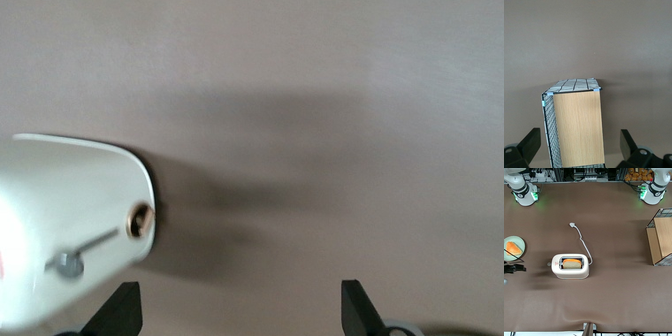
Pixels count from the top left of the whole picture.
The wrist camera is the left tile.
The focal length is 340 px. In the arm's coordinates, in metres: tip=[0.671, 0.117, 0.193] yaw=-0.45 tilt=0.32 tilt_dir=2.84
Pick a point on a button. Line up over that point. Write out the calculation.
Button: pixel (65, 263)
Where the gripper would land: (317, 181)
Error right in the image ≈ -0.179 m
Error up in the image ≈ -0.044 m
Image right, in the arm's axes = (cos(yaw), sin(yaw)) = (cos(-0.45), sin(-0.45)) = (0.900, -0.435)
Image up, in the arm's axes = (-sin(yaw), cos(yaw)) = (0.435, 0.900)
Move = error right · image right + error up · image up = -0.179 · (0.900, -0.435) + (-0.044) · (0.435, 0.900) = (-0.180, 0.038) m
Target = tip + move = (0.671, 0.117) + (-0.180, 0.038) = (0.491, 0.155) m
Distance to move = √((-0.180)² + 0.038²) = 0.184 m
Lined up before moving (within 0.02 m)? 0.184 ≥ 0.02, so no
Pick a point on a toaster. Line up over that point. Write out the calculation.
Toaster: pixel (59, 216)
Where the gripper would land: (317, 181)
Error right in the image ≈ -0.187 m
Error up in the image ≈ -0.007 m
Image right, in the arm's axes = (cos(yaw), sin(yaw)) = (cos(-0.45), sin(-0.45)) = (0.900, -0.435)
Image up, in the arm's axes = (-sin(yaw), cos(yaw)) = (0.435, 0.900)
Move = error right · image right + error up · image up = -0.187 · (0.900, -0.435) + (-0.007) · (0.435, 0.900) = (-0.171, 0.075) m
Target = tip + move = (0.671, 0.117) + (-0.171, 0.075) = (0.500, 0.192) m
Distance to move = √((-0.171)² + 0.075²) = 0.187 m
Lined up before moving (within 0.02 m)? 0.187 ≥ 0.02, so no
